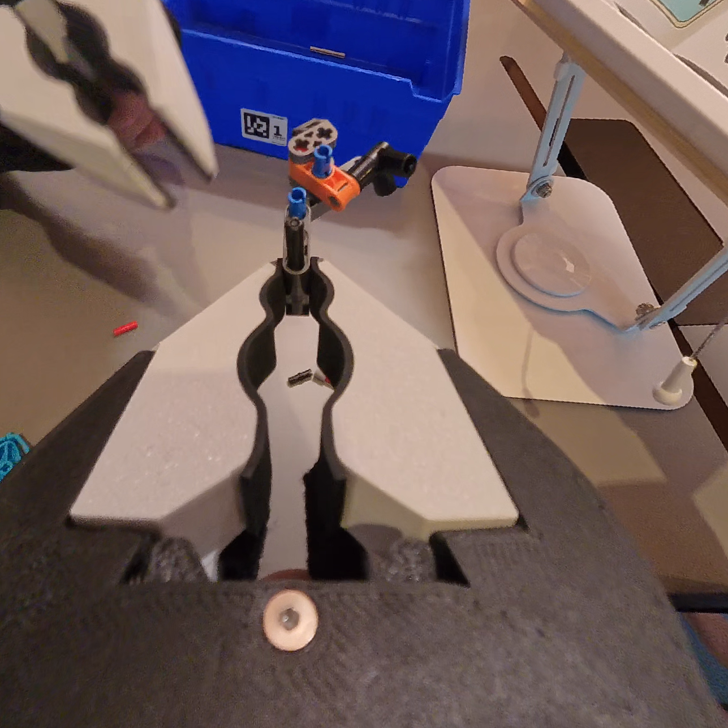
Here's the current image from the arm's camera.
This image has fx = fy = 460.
(1) please estimate depth for the spot at (660, 360)
Solution: About 36.8 cm.
(2) Which has the larger depth value, the spot at (87, 57) or the spot at (43, 270)?
Solution: The spot at (43, 270).
(3) Estimate depth: the spot at (641, 293).
Solution: About 39.4 cm.
(4) Would you say the spot at (245, 35) or the spot at (238, 521) is farther from the camera?
Solution: The spot at (245, 35).
(5) What's the distance from my viewpoint to the spot at (478, 453)?
Solution: About 7.9 cm.
(6) Between the spot at (87, 57) and the spot at (238, 521), what's the distance?
Solution: About 20.4 cm.
(7) What's the spatial distance between the spot at (641, 293) and the spot at (43, 270)?
Solution: About 45.6 cm.
